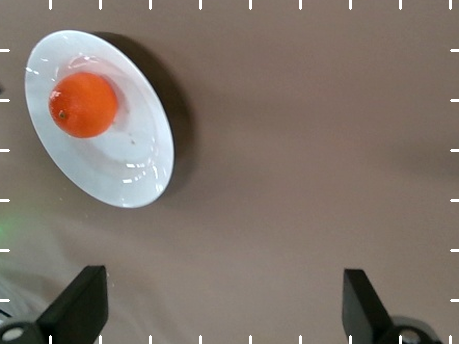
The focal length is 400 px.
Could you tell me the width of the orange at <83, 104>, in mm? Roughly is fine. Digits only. 73
